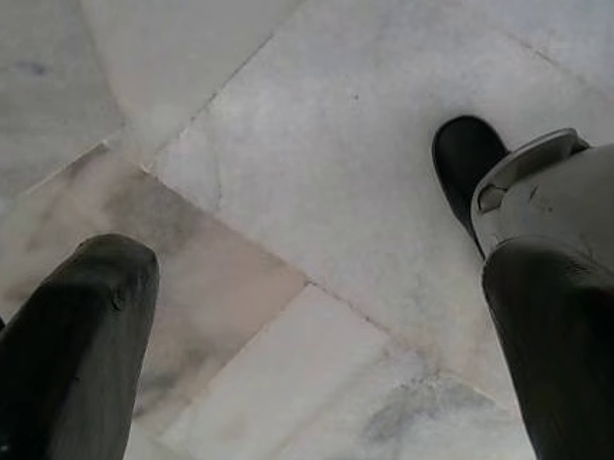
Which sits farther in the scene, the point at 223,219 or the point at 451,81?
the point at 223,219

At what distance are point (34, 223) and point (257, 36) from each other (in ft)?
1.20

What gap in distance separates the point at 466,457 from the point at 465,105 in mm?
396

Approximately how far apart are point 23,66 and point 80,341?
701 millimetres

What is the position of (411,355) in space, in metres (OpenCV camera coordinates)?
(0.117, 0.141, 0.648)

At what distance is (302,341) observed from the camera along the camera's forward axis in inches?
26.27

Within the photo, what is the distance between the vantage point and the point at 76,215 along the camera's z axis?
69.0cm

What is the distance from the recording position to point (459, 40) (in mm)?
575

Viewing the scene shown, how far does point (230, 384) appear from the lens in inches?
27.46

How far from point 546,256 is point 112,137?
2.078ft

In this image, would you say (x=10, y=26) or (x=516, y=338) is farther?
(x=10, y=26)

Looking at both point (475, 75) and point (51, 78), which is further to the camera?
point (51, 78)

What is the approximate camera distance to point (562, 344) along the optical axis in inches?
3.01

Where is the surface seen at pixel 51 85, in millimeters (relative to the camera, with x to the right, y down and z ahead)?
(-298, -169, 659)

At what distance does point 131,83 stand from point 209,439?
446mm

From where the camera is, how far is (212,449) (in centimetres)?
72.5

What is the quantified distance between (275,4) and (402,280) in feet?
1.06

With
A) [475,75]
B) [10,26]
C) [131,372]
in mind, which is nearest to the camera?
[131,372]

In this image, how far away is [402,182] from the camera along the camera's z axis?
61.0cm

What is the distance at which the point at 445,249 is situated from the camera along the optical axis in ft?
2.02

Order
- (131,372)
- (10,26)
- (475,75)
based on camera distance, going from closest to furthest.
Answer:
(131,372) → (475,75) → (10,26)

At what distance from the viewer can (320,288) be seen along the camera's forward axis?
2.132 ft

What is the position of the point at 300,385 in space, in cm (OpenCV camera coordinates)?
(-0.7, 18.5, 68.0)
